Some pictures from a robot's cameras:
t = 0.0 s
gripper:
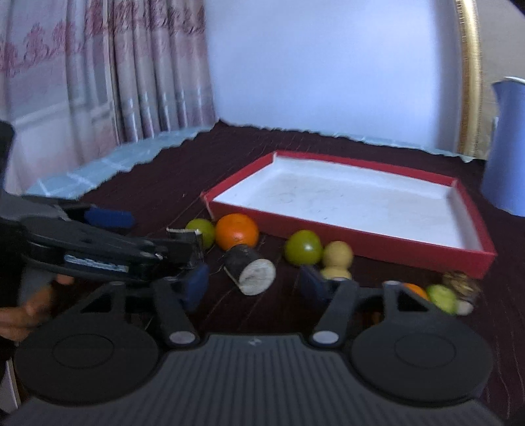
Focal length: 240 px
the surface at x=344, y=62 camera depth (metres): 0.78
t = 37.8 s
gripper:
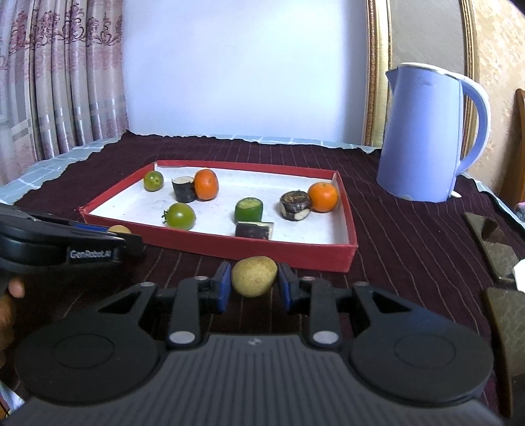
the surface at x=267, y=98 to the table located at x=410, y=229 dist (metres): 0.79
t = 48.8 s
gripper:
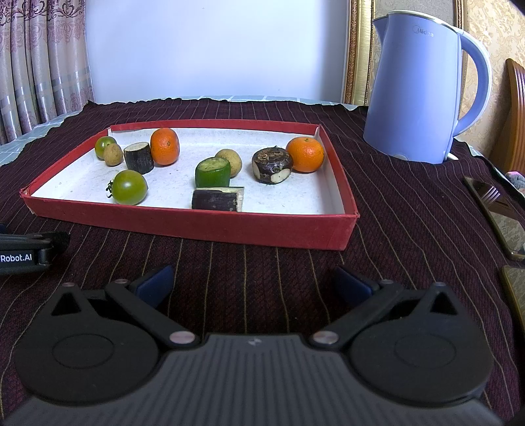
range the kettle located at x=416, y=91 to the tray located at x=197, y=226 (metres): 0.32
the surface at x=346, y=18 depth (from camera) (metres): 0.58
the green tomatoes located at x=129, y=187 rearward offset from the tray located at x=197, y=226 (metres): 0.03
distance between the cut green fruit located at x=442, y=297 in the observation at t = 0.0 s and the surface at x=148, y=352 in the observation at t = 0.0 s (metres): 0.18
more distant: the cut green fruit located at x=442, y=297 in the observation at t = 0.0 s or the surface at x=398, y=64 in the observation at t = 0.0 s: surface at x=398, y=64 in the observation at t = 0.0 s
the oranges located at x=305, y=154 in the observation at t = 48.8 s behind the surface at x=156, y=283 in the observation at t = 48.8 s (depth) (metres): 0.13
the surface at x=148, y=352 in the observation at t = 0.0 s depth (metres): 0.05
